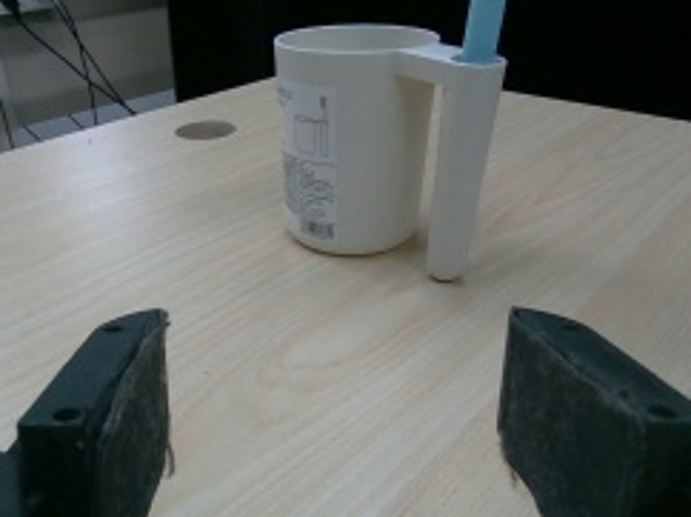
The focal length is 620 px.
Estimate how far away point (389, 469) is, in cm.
19.4
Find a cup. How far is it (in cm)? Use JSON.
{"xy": [361, 72], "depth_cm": 25.4}
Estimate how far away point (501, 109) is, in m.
0.52
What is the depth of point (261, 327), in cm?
25.9
